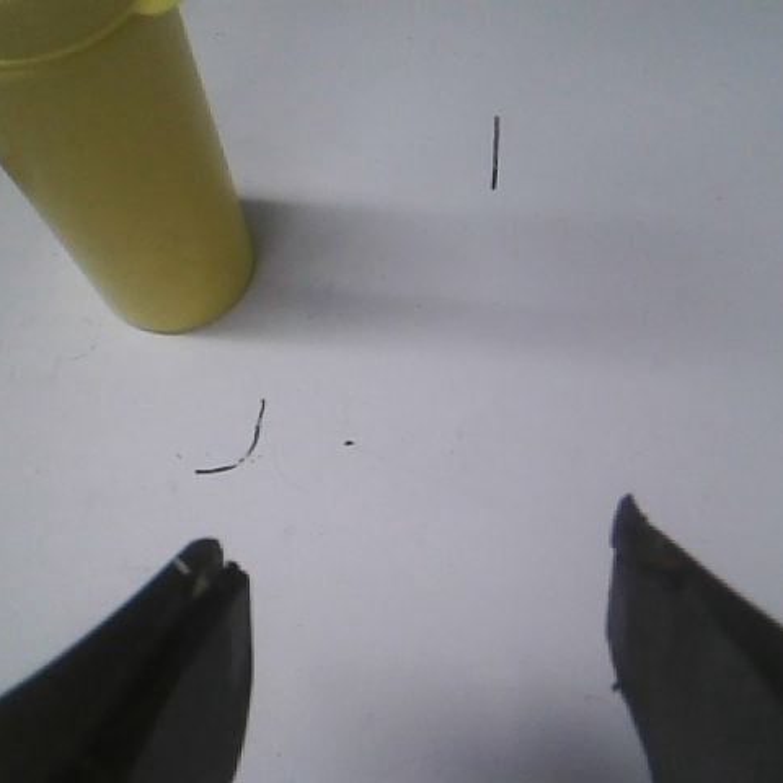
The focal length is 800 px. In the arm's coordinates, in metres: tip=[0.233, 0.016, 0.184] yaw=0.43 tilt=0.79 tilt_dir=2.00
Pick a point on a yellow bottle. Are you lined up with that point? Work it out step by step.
Yellow bottle: at (106, 165)
Going straight down, the gripper lands at: (429, 678)
Gap right in the image ≈ -0.085 m
Gap up in the image ≈ 0.125 m
Image right, in the arm's axes = (cos(yaw), sin(yaw)) = (cos(0.43), sin(0.43)) = (0.909, 0.417)
Image up, in the arm's axes = (-sin(yaw), cos(yaw)) = (-0.417, 0.909)
Move = gap right × image right + gap up × image up = -0.085 × (0.909, 0.417) + 0.125 × (-0.417, 0.909) = (-0.129, 0.078) m
Target = tip + move = (0.233, 0.016) + (-0.129, 0.078) = (0.104, 0.094) m
Distance to move = √((-0.129)² + 0.078²) = 0.151 m
Lined up (within 0.02 m)? 0.151 ≥ 0.02, so no
